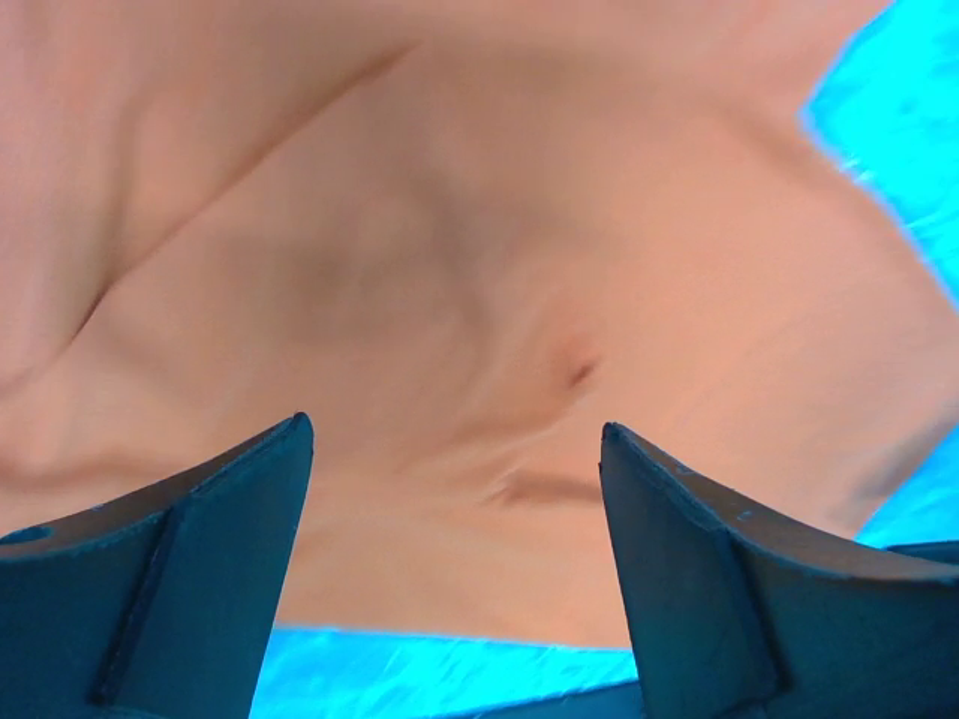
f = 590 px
What forward advance puts the fingertips level with the orange cloth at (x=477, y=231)? (Unit: centimeters) A rough figure will do.
Answer: 9
